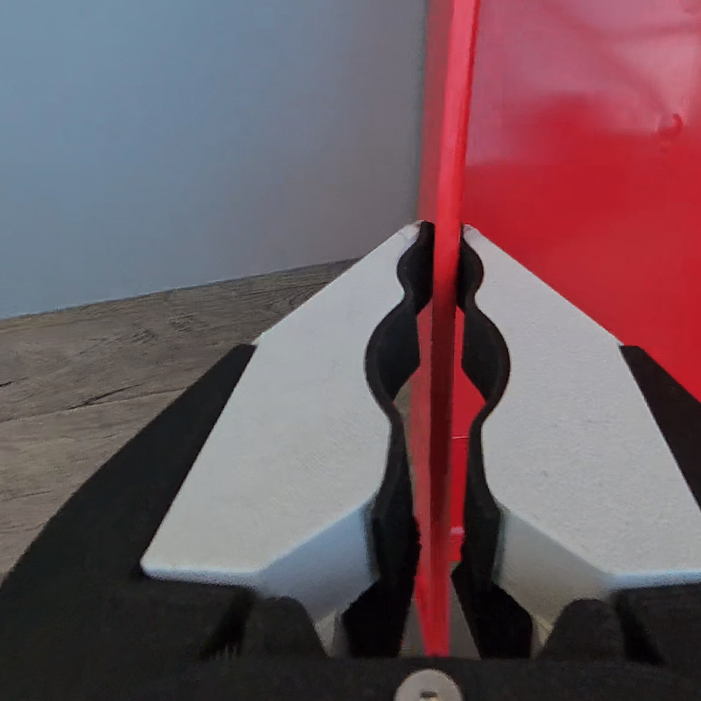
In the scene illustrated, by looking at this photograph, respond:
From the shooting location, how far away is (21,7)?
0.602 ft

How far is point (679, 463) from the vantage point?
0.236 feet

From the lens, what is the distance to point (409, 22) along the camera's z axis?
0.19 metres

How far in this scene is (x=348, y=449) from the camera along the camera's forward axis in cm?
8.1

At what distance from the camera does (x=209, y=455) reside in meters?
0.08

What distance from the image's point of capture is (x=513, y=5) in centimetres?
18.4

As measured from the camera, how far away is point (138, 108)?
0.648 ft

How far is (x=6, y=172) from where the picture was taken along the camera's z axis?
8.02 inches

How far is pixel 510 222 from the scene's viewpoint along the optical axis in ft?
0.70
